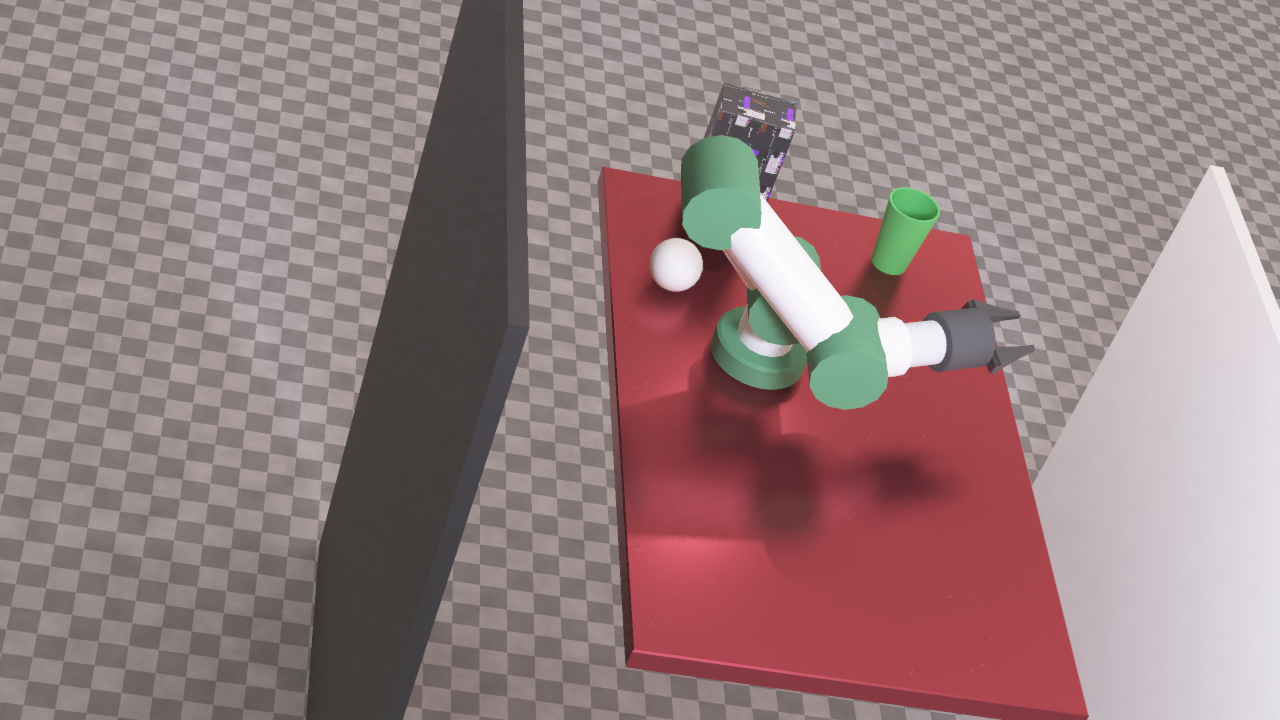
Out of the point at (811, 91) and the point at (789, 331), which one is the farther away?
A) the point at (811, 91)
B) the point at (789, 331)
A
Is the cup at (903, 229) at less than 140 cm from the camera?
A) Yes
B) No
B
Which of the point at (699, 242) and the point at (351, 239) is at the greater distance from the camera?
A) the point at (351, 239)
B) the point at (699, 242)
A
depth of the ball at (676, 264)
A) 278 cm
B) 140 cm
A
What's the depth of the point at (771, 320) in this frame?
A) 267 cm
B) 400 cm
A
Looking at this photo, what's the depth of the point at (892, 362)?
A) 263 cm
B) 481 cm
A
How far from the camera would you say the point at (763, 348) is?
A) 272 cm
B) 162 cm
A
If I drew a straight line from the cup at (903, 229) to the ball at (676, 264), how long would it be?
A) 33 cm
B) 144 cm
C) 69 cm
A
